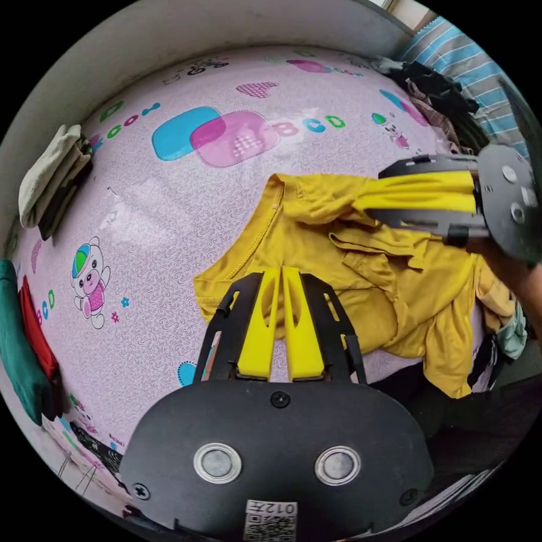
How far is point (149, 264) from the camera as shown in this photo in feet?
0.77

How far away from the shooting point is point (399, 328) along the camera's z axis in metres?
0.23

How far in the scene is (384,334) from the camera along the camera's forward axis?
0.24m

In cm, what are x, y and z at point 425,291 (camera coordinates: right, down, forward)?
(31.0, 4.3, 25.5)

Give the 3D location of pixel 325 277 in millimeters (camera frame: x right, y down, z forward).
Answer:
(82, 9, 247)

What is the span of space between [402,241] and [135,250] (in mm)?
475

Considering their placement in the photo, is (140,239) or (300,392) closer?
(300,392)

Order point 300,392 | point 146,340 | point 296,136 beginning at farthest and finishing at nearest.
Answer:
point 296,136 → point 146,340 → point 300,392

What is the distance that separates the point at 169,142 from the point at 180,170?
3.75 inches

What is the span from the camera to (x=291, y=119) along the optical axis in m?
0.28

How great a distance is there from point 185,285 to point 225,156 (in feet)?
0.76

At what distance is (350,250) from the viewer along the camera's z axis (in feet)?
0.83

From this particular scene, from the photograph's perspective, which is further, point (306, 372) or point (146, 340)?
point (146, 340)

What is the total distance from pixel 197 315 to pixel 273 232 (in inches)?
6.58

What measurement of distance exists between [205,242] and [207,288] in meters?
0.07

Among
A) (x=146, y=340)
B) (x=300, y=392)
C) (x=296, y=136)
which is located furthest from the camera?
(x=296, y=136)

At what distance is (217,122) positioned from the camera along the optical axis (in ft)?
0.87

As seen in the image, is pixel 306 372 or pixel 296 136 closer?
pixel 306 372

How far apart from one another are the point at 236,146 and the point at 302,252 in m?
0.23

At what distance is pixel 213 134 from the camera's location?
0.861ft

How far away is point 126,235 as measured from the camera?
23.4 centimetres

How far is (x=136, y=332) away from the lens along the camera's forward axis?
0.723 ft

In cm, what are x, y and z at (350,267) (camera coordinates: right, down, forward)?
(12.5, -0.6, 24.9)
